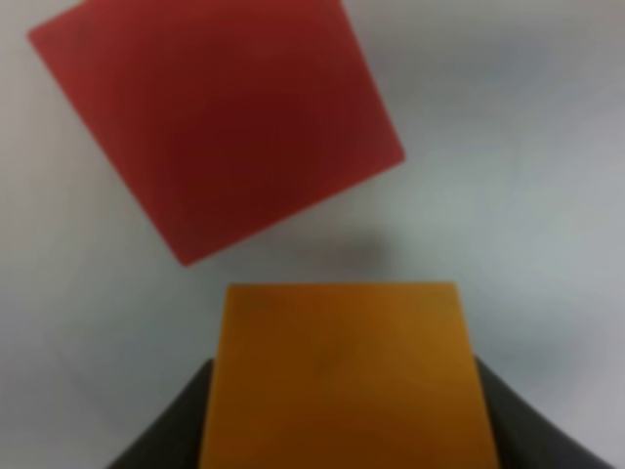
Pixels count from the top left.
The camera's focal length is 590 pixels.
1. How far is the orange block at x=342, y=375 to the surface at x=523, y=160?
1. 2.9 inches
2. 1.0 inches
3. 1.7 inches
1
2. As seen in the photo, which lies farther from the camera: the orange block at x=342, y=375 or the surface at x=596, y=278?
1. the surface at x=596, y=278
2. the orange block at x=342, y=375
1
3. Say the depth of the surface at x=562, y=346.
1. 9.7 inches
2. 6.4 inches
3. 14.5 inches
2
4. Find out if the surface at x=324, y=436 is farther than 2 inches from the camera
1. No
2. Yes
2
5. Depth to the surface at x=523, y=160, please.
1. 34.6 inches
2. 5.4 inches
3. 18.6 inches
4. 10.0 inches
2
